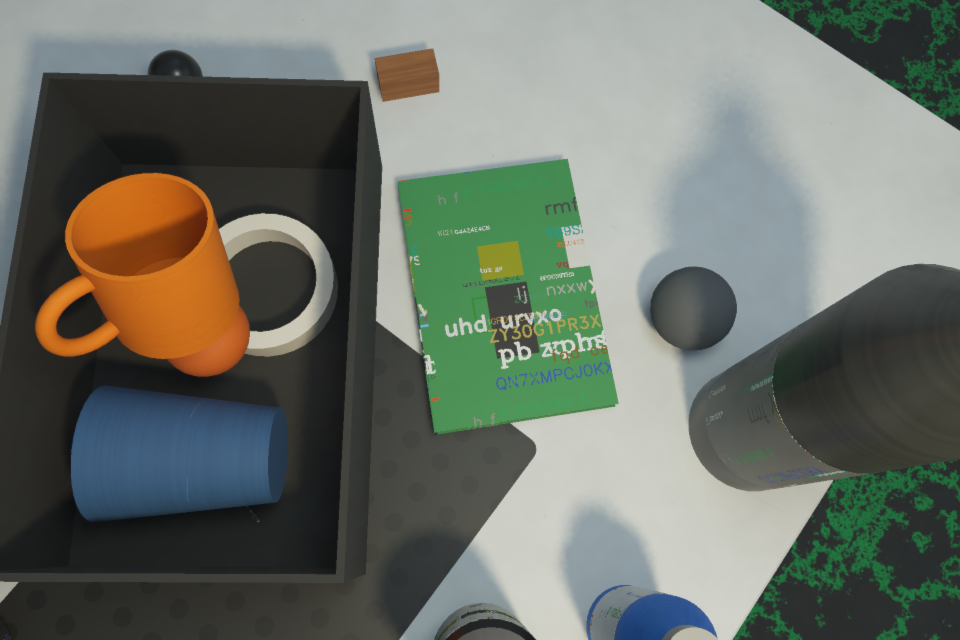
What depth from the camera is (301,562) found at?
0.539 meters

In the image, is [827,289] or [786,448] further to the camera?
[827,289]

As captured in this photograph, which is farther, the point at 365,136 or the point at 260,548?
the point at 260,548

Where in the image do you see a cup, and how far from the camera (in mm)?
(174,454), 477 mm

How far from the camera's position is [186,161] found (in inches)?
23.81

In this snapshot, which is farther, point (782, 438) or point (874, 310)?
point (782, 438)

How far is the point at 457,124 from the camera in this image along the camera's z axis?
634mm

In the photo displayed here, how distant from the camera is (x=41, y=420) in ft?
1.621

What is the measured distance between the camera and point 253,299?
58.6 cm

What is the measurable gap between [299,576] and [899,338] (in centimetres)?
31.2

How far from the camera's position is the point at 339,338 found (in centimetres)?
58.0

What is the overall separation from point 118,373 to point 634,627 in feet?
1.266

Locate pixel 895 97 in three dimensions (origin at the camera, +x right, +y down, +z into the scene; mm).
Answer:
(339, -181, 656)

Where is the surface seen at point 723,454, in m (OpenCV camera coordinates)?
(0.158, 0.087, 0.522)

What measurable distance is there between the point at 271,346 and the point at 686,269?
0.292 m

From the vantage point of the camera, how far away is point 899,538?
51.23 inches

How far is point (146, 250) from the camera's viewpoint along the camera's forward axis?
50.3 centimetres

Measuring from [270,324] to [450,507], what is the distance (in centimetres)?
18.4
